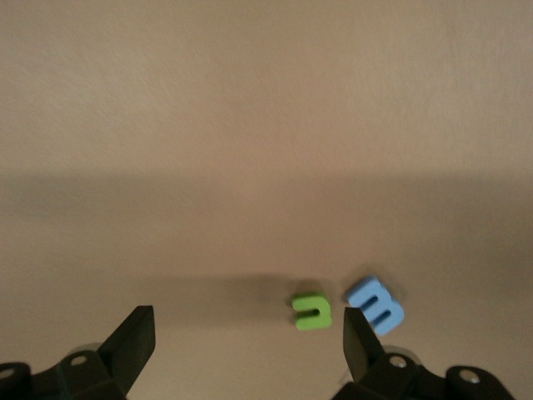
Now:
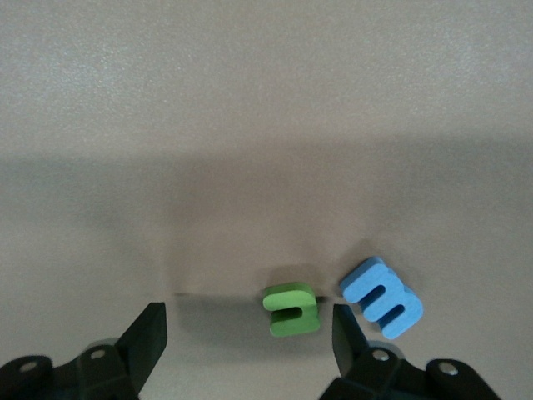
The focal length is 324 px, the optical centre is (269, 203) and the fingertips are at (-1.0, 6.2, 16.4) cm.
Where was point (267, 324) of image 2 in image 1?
[292, 320]
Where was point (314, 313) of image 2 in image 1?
[328, 314]
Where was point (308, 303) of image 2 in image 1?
[324, 306]
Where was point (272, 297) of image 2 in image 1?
[299, 301]
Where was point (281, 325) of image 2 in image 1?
[303, 321]
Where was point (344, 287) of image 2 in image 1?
[349, 296]
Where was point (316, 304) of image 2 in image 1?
[329, 307]
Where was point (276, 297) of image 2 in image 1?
[302, 301]
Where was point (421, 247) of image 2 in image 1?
[404, 271]
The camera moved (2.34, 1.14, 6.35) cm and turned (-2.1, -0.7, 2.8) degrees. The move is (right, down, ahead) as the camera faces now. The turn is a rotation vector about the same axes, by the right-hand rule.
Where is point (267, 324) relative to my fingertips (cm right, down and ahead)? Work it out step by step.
In image 1: (292, 320)
Lens distortion: small
With the camera's turn undone = (292, 320) rotated by (2.1, 0.7, -2.8) degrees = (301, 306)
Disparity in x = 301 - 267 = 34 px
Pixels from centre = 301 - 269 = 32 px
Depth = (focal length * move right - pixels from centre * move ahead) / disparity = (324 * 2.34 - 32 * 6.35) / 34 = (758.16 - 203.2) / 34 = 554.96 / 34 = 16.3 cm
Right of the camera = (x - centre x) * depth / focal length = (267 - 269) * 16.3 / 324 = -0.1 cm
Down from the camera = (y - centre y) * depth / focal length = (324 - 203) * 16.3 / 324 = 6.1 cm
From the fingertips = (right, down, depth) - fingertips = (-0.1, 6.1, 16.3) - (-1.0, 6.2, 16.4) = (0.9, -0.1, -0.1) cm
Between the fingers? yes
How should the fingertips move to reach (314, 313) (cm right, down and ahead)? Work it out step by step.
In image 1: (328, 314)
Lens distortion: small
With the camera's turn undone = (328, 314) rotated by (2.1, 0.7, -2.8) degrees = (336, 298)
Disparity in x = 336 - 314 = 22 px
Pixels from centre = 336 - 269 = 67 px
Depth = (focal length * move right - pixels from centre * move ahead) / disparity = (324 * 2.34 - 67 * 6.35) / 22 = (758.16 - 425.45) / 22 = 332.71 / 22 = 15.1 cm
Right of the camera = (x - centre x) * depth / focal length = (314 - 269) * 15.1 / 324 = 2.1 cm
Down from the camera = (y - centre y) * depth / focal length = (313 - 203) * 15.1 / 324 = 5.1 cm
From the fingertips = (right, down, depth) - fingertips = (2.1, 5.1, 15.1) - (-1.0, 6.2, 16.4) = (3.1, -1.1, -1.3) cm
Between the fingers? maybe
